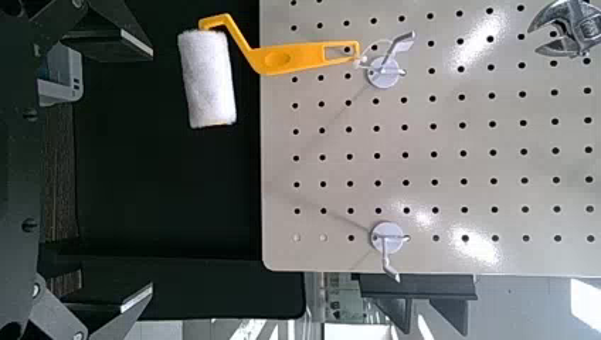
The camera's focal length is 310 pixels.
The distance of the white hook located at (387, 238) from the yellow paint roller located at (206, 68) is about 23.8 cm.
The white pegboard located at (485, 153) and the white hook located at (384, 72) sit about 13.1 cm from each other.
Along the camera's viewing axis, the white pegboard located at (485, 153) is 30.8 cm out.
